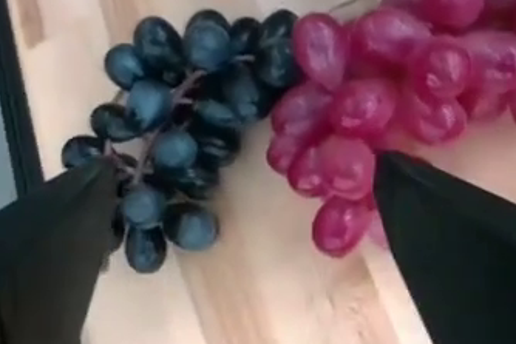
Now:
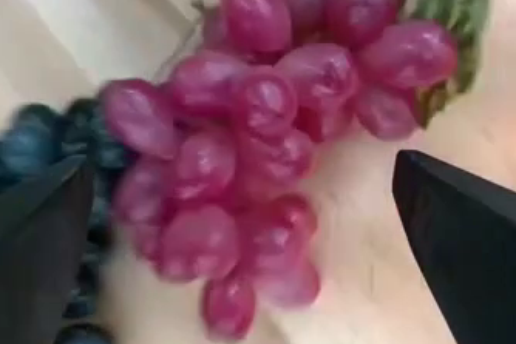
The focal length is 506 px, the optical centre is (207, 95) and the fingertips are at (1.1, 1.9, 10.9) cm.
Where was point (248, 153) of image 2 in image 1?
[406, 107]
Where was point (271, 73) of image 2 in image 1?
[459, 46]
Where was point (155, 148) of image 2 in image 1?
[325, 79]
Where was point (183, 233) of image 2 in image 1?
[330, 155]
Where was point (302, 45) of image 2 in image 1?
[484, 29]
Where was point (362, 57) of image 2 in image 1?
out of view
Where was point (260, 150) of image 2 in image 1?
[419, 108]
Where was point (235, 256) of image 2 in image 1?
[367, 188]
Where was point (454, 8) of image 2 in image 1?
out of view
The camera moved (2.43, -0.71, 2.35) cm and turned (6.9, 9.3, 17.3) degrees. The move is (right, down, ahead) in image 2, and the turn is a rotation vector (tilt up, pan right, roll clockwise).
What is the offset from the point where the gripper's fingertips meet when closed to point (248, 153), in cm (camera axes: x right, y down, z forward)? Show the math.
In image 1: (406, 107)
Lens distortion: small
Corrected for the turn = (406, 107) rotated by (-6.9, -9.3, -17.3) degrees = (321, 120)
Disparity in x = 321 - 248 = 73 px
Pixels from centre = 321 - 207 = 114 px
Depth = (focal length * move right - pixels from centre * move ahead) / disparity = (506 * 2.43 - 114 * 2.35) / 73 = (1229.58 - 267.9) / 73 = 961.68 / 73 = 13.2 cm
Right of the camera = (x - centre x) * depth / focal length = (248 - 207) * 13.2 / 506 = 1.1 cm
Down from the camera = (y - centre y) * depth / focal length = (153 - 95) * 13.2 / 506 = 1.5 cm
From the fingertips = (right, down, depth) - fingertips = (1.1, 1.5, 13.2) - (1.1, 1.9, 10.9) = (0.0, -0.4, 2.3) cm
If I closed now, would that point be between the fingertips? no
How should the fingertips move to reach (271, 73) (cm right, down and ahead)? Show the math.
In image 1: (459, 46)
Lens distortion: small
Corrected for the turn = (459, 46) rotated by (-6.9, -9.3, -17.3) degrees = (347, 52)
Disparity in x = 347 - 271 = 76 px
Pixels from centre = 347 - 207 = 140 px
Depth = (focal length * move right - pixels from centre * move ahead) / disparity = (506 * 2.43 - 140 * 2.35) / 76 = (1229.58 - 329) / 76 = 900.58 / 76 = 11.8 cm
Right of the camera = (x - centre x) * depth / focal length = (271 - 207) * 11.8 / 506 = 1.5 cm
Down from the camera = (y - centre y) * depth / focal length = (73 - 95) * 11.8 / 506 = -0.5 cm
From the fingertips = (right, down, depth) - fingertips = (1.5, -0.5, 11.8) - (1.1, 1.9, 10.9) = (0.4, -2.4, 0.9) cm
If I closed now, would that point be between the fingertips? no
